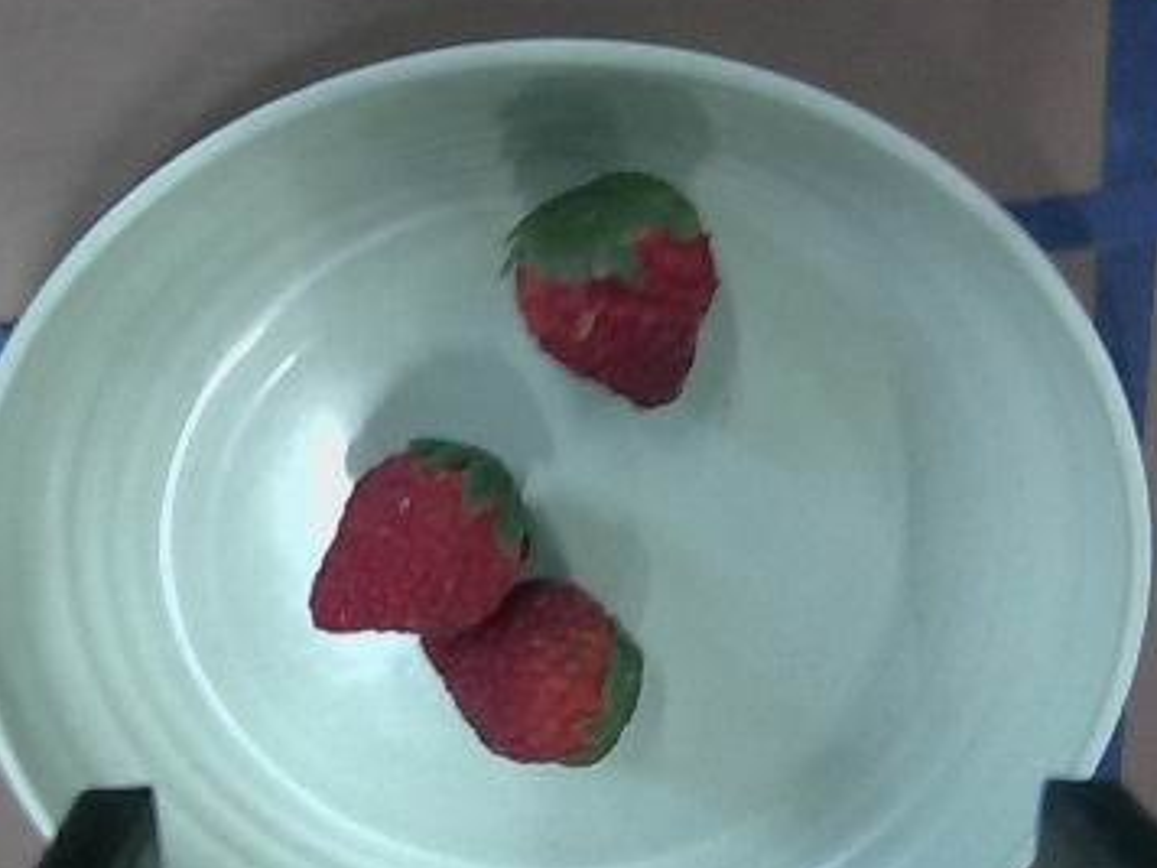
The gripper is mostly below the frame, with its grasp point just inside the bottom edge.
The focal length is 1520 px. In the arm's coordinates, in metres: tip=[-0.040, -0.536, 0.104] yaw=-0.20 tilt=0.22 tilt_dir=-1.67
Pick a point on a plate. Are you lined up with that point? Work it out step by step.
Plate: at (869, 551)
Spot straight below the gripper: (552, 429)
Offset right in the image: about 0.055 m
Offset up in the image: about -0.023 m
Image right, in the arm's axes = (cos(yaw), sin(yaw)) = (cos(-0.20), sin(-0.20)) = (0.980, -0.199)
Image up, in the arm's axes = (-sin(yaw), cos(yaw)) = (0.199, 0.980)
Move = offset right * image right + offset up * image up = 0.055 * (0.980, -0.199) + (-0.023) * (0.199, 0.980) = (0.049, -0.033) m
Goal = tip + move = (-0.040, -0.536) + (0.049, -0.033) = (0.009, -0.569) m
Length of the move = sqrt(0.049^2 + (-0.033)^2) = 0.059 m
Lined up (within 0.02 m)? 0.059 >= 0.02, so no
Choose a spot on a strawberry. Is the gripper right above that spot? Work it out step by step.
Strawberry: at (609, 261)
Spot straight below the gripper: (552, 429)
Offset right in the image: about 0.008 m
Offset up in the image: about 0.033 m
Image right, in the arm's axes = (cos(yaw), sin(yaw)) = (cos(-0.20), sin(-0.20)) = (0.980, -0.199)
Image up, in the arm's axes = (-sin(yaw), cos(yaw)) = (0.199, 0.980)
Move = offset right * image right + offset up * image up = 0.008 * (0.980, -0.199) + 0.033 * (0.199, 0.980) = (0.014, 0.031) m
Goal = tip + move = (-0.040, -0.536) + (0.014, 0.031) = (-0.026, -0.505) m
Length of the move = sqrt(0.014^2 + 0.031^2) = 0.034 m
Lined up (within 0.02 m)? 0.034 >= 0.02, so no
